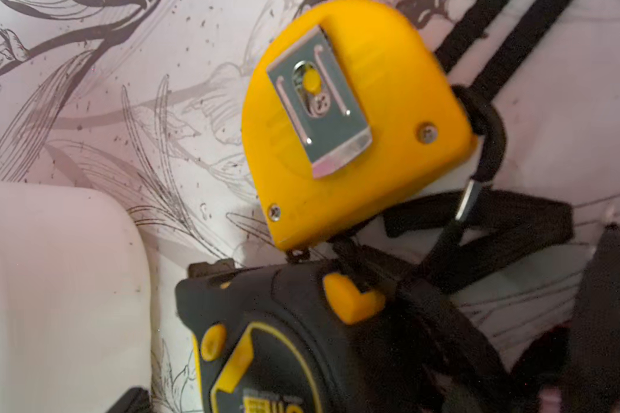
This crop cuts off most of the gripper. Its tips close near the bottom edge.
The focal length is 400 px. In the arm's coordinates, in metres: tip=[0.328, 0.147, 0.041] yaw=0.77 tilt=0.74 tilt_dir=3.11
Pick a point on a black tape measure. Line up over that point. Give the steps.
Black tape measure: pixel (306, 362)
Where the gripper would land: (300, 411)
Error right in the image: about 0.003 m
Error up in the image: about 0.011 m
Image right, in the arm's axes = (cos(yaw), sin(yaw)) = (cos(0.77), sin(0.77)) = (0.718, 0.696)
Image up, in the arm's axes = (-sin(yaw), cos(yaw)) = (-0.696, 0.718)
Move = error right * image right + error up * image up = 0.003 * (0.718, 0.696) + 0.011 * (-0.696, 0.718) = (-0.006, 0.010) m
New position = tip + move = (0.328, 0.147) + (-0.006, 0.010) = (0.322, 0.157) m
Distance to move = sqrt((-0.006)^2 + 0.010^2) = 0.012 m
Lined up already (within 0.02 m)? 0.012 < 0.02, so yes
